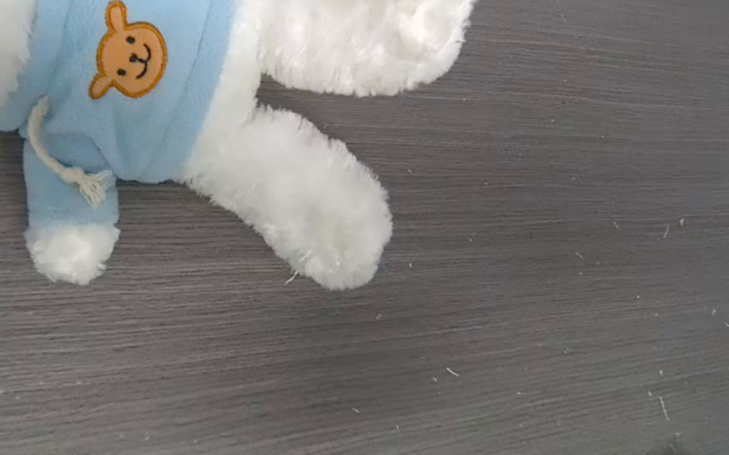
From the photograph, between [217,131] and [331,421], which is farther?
[331,421]

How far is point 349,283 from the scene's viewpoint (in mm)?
309

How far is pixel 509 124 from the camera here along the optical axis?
0.467 meters

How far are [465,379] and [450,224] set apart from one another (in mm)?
99

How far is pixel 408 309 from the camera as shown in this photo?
0.374 metres

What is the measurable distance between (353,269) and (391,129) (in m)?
0.135

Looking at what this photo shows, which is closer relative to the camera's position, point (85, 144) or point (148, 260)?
point (85, 144)

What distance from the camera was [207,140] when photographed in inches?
10.29

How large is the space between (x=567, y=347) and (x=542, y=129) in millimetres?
161

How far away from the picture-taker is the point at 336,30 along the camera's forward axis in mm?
267

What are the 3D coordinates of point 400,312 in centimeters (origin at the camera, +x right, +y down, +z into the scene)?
(2.0, 5.2, 37.0)

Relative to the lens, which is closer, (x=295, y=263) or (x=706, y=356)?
(x=295, y=263)

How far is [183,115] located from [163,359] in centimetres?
12.5

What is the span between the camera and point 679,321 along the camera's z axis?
0.512 meters

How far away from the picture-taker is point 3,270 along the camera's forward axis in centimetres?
24.3

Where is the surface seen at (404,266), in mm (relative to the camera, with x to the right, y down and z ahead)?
(23, 24, 380)

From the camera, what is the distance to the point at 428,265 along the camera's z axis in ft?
1.284
